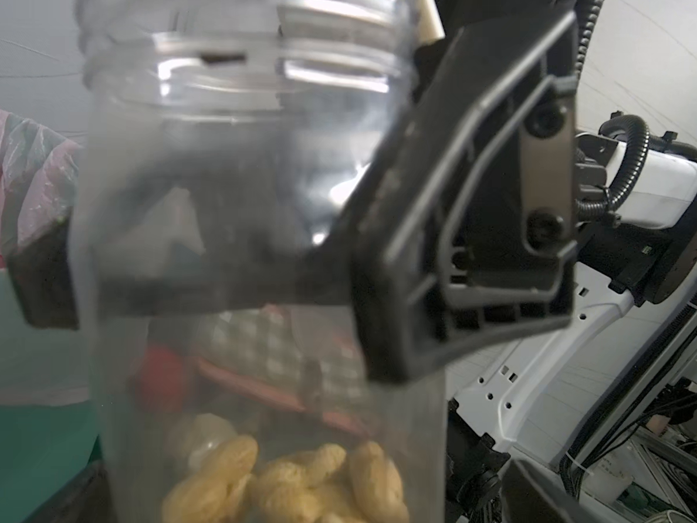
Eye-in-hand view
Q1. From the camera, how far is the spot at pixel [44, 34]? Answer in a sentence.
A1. From the lens, the spot at pixel [44, 34] is about 556 mm away.

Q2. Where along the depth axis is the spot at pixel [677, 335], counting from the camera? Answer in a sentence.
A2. The picture puts the spot at pixel [677, 335] at a depth of 660 mm.

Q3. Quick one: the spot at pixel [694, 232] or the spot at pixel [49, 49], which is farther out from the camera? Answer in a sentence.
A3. Of the spot at pixel [49, 49] and the spot at pixel [694, 232], the camera is farther from the spot at pixel [49, 49].

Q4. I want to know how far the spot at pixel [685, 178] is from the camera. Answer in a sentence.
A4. From where the picture was taken, the spot at pixel [685, 178] is about 340 mm away.

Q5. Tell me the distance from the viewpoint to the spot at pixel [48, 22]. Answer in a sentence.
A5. The spot at pixel [48, 22] sits 553 mm from the camera.

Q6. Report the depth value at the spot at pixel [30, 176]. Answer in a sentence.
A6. The picture puts the spot at pixel [30, 176] at a depth of 297 mm.

